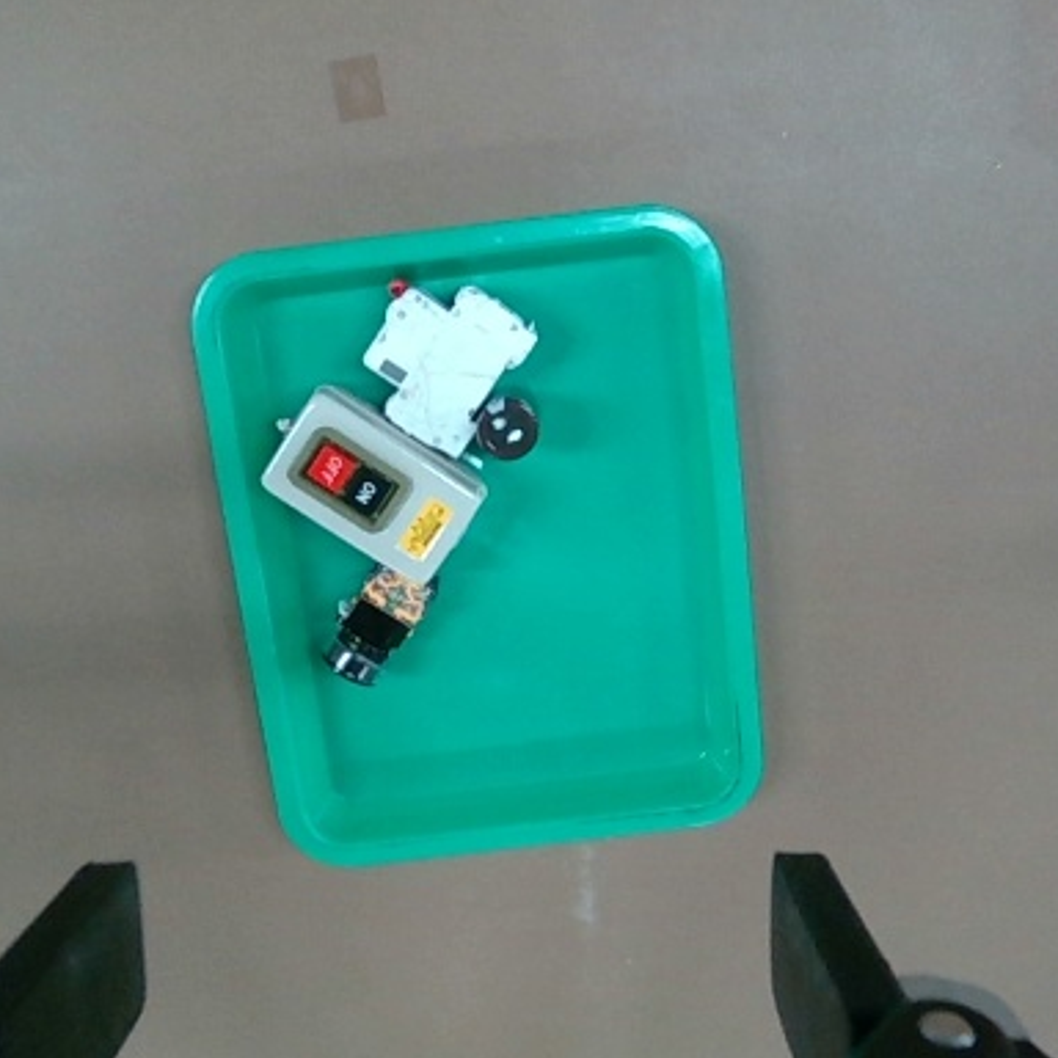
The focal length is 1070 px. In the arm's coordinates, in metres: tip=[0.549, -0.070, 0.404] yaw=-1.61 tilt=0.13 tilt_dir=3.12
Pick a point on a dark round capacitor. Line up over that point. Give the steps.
Dark round capacitor: pixel (505, 420)
Spot straight below the gripper: (505, 444)
Offset right in the image ≈ 0.000 m
Offset up in the image ≈ 0.012 m
Image right, in the arm's axes = (cos(yaw), sin(yaw)) = (cos(-1.61), sin(-1.61)) = (-0.039, -0.999)
Image up, in the arm's axes = (-sin(yaw), cos(yaw)) = (0.999, -0.039)
Move = offset right × image right + offset up × image up = 0.000 × (-0.039, -0.999) + 0.012 × (0.999, -0.039) = (0.012, 0.000) m
New position = tip + move = (0.549, -0.070) + (0.012, 0.000) = (0.561, -0.070) m
Distance to move = √(0.012² + 0.000²) = 0.012 m
Lined up to begin with (within 0.02 m)? 0.012 < 0.02, so yes
